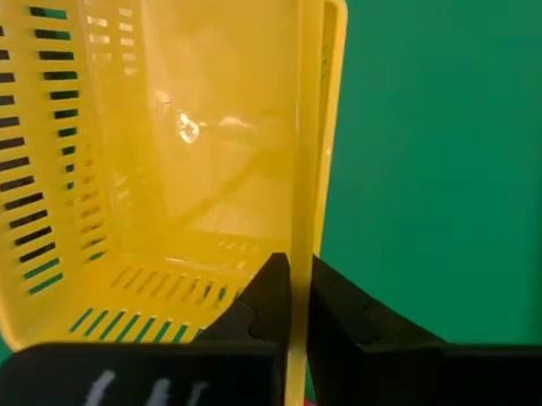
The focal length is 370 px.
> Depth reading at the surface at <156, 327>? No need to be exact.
15 centimeters
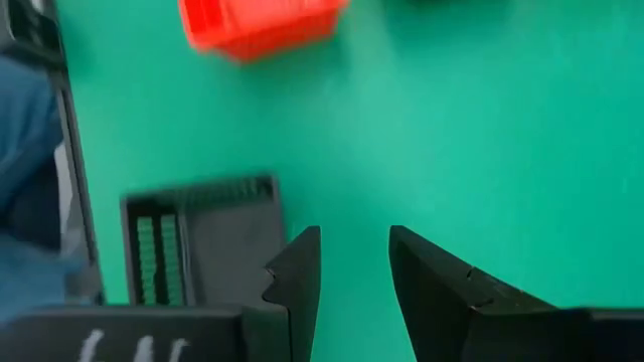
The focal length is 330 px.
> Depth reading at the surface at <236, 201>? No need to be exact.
27 centimeters
